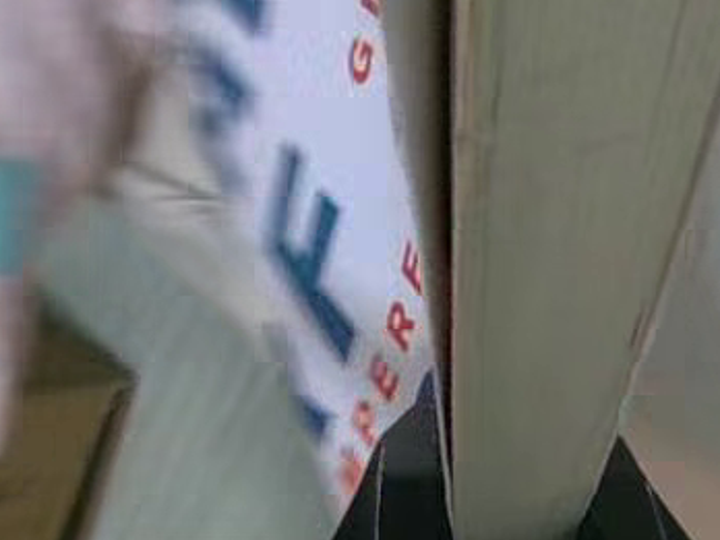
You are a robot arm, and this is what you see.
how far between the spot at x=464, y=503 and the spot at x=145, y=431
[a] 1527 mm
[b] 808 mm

b

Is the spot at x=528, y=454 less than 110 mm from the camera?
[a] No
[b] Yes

b

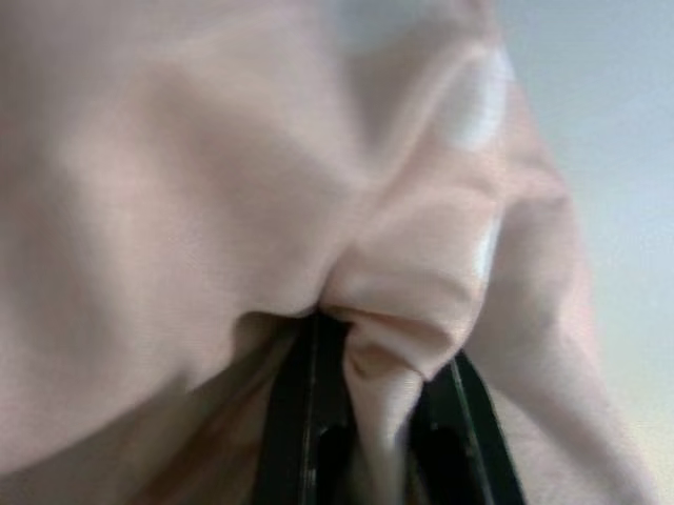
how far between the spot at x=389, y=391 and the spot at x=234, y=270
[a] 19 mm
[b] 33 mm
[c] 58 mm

b

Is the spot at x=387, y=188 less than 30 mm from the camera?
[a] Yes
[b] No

b

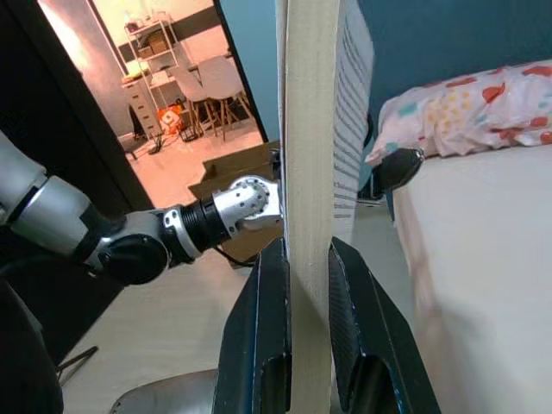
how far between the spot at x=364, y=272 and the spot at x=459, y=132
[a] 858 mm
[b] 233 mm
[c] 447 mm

a

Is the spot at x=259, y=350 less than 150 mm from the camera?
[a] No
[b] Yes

b

